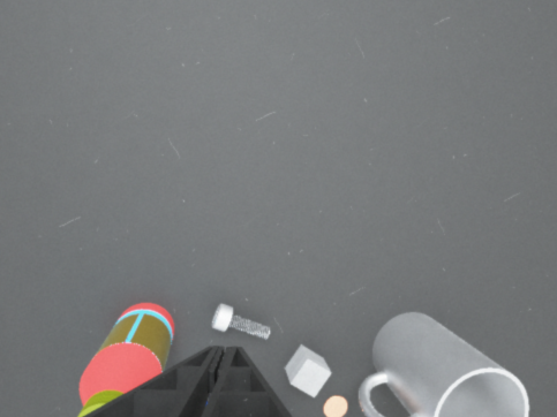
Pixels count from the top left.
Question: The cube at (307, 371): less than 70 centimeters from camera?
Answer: yep

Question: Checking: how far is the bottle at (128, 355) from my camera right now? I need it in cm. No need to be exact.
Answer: Its depth is about 24 centimeters.

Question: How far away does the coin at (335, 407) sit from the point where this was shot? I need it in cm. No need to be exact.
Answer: Approximately 37 centimeters.

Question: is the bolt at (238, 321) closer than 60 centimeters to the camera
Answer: yep

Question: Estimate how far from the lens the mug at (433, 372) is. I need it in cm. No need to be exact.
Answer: Looks like 29 centimeters.

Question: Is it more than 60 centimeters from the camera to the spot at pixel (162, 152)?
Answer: nope

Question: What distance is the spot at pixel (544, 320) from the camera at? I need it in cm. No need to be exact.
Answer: Depth: 40 centimeters.

